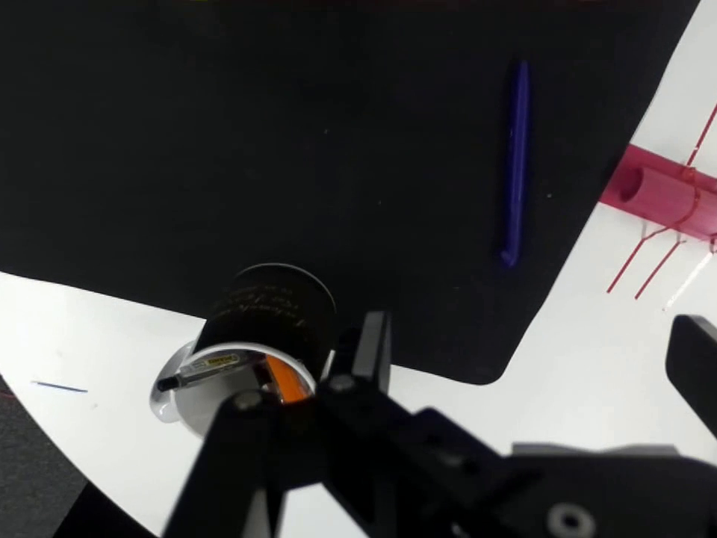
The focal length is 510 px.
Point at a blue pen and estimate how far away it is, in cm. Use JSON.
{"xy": [519, 90], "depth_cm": 32.2}
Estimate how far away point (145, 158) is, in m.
0.33
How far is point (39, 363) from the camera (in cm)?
41.0
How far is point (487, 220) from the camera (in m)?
0.36
